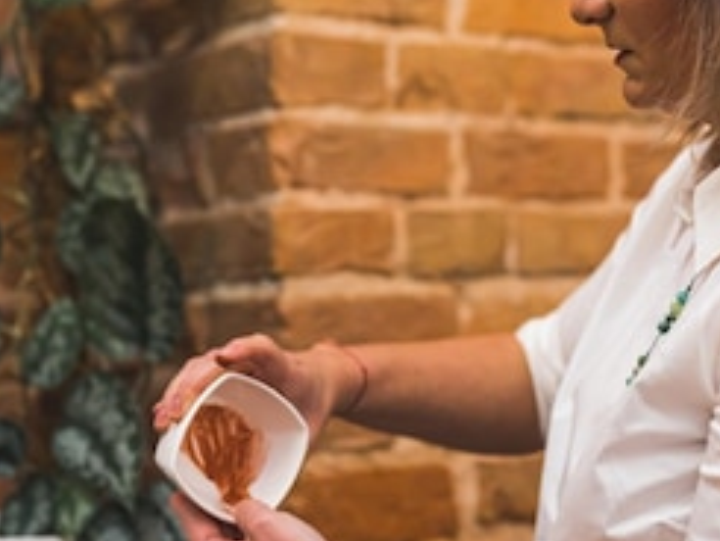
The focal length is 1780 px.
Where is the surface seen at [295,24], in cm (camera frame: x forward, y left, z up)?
(186, 7, 26)

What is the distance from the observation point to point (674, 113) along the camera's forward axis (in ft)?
4.35

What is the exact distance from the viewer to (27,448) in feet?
6.46

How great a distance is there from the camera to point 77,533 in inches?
70.7

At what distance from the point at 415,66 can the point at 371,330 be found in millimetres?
295

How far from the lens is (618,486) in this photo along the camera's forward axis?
1.30 meters

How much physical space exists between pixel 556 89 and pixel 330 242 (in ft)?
1.20

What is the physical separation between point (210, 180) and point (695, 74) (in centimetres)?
80

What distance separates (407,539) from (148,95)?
1.97 feet

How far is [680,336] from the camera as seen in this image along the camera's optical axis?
1.27 metres

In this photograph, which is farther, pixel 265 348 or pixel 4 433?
pixel 4 433

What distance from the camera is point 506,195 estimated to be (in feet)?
6.59

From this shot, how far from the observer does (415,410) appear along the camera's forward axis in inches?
65.6

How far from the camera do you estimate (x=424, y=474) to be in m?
1.94

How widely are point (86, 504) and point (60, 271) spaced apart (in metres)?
0.31

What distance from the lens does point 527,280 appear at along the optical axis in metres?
2.02

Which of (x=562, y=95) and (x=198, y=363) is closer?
(x=198, y=363)

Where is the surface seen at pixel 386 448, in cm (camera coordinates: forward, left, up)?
(191, -3, -19)

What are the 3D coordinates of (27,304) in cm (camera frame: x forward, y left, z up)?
(198, 36, -4)

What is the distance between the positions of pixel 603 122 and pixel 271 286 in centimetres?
49

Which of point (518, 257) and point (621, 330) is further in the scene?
point (518, 257)
